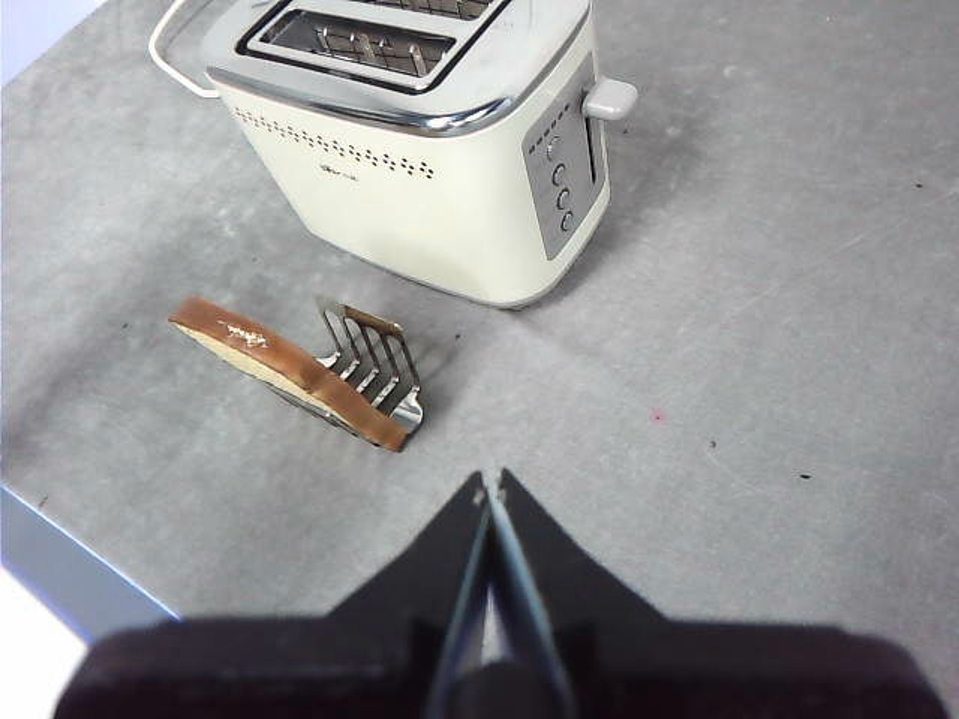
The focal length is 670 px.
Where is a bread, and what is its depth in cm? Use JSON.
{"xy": [237, 337], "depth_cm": 35.0}
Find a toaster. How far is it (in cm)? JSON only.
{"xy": [427, 131], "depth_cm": 35.8}
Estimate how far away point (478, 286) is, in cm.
46.9
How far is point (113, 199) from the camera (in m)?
0.673
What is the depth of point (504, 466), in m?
0.436
